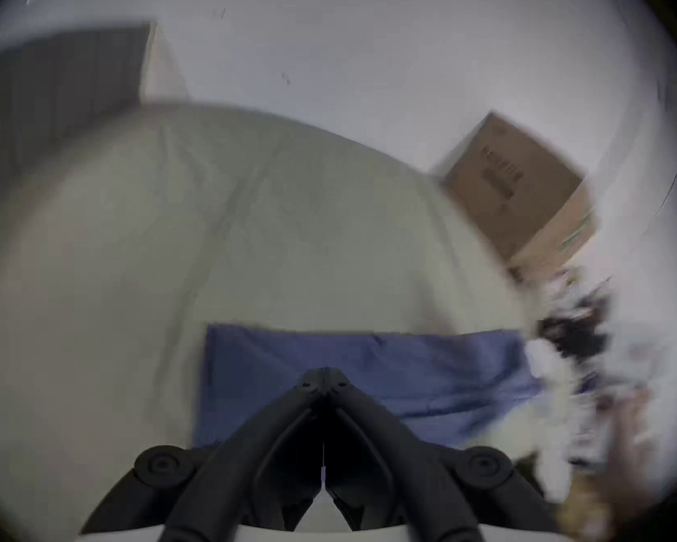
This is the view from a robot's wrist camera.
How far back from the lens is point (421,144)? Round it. Maybe 95 centimetres.
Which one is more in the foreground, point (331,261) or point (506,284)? Point (331,261) sits closer.
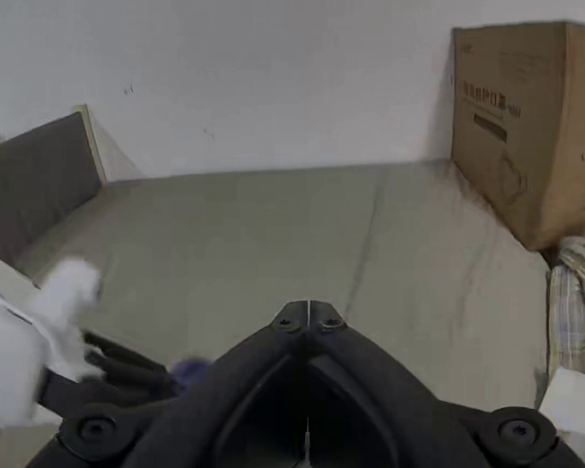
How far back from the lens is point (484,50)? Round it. Maybe 63 centimetres.
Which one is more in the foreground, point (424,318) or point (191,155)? Point (424,318) sits closer.
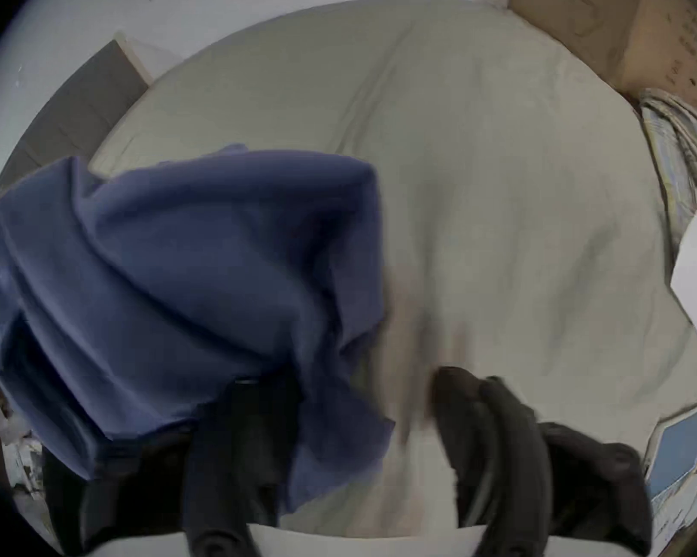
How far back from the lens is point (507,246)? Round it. Maybe 11 centimetres.
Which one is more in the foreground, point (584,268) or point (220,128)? Point (584,268) sits closer.
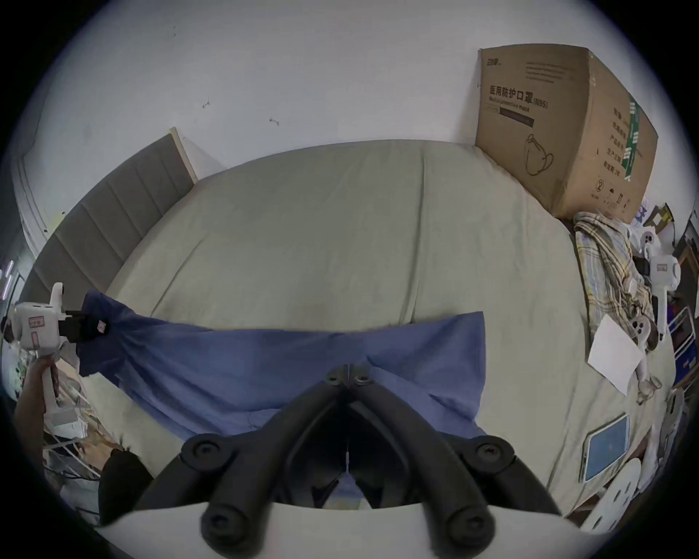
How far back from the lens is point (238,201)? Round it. Maybe 53 centimetres.
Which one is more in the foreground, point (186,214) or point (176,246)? Point (176,246) sits closer.
